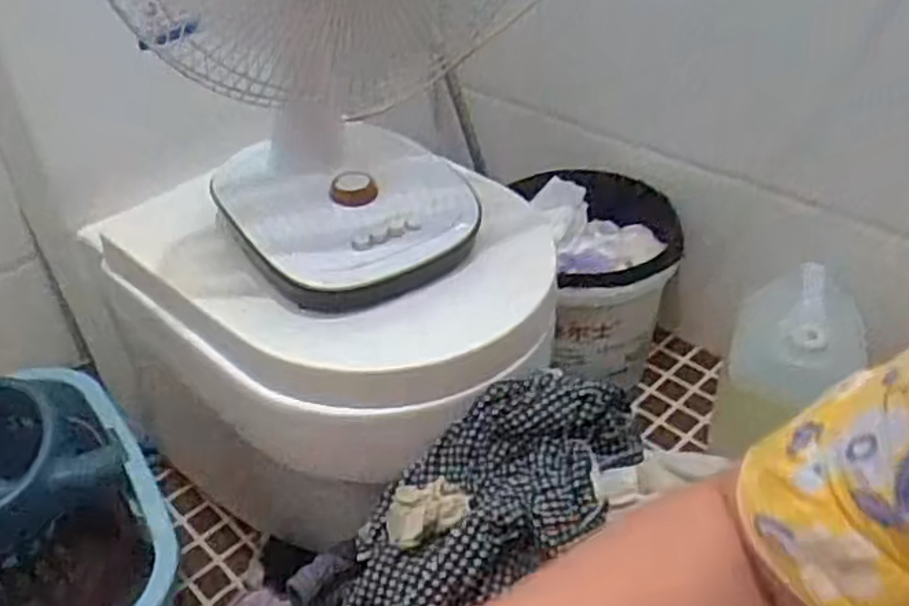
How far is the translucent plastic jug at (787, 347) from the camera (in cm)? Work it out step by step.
Opposite edges: (707, 439), (865, 327)
Real size ≈ 23.5 cm
Apparent size = √((865 − 707)² + (439 − 327)²) = 194 px
Focal length ≈ 840 px
Depth = focal length × real size ÷ apparent size = 840 × 23.5 ÷ 194 = 101.8 cm
